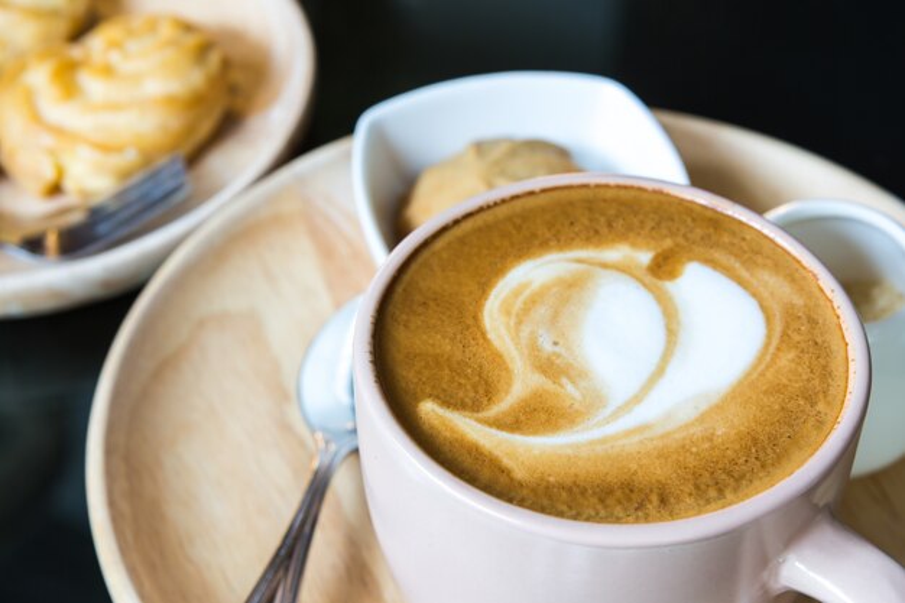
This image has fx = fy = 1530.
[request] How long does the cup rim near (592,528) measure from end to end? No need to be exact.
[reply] 8 centimetres
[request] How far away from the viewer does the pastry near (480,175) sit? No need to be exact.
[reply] 37 centimetres
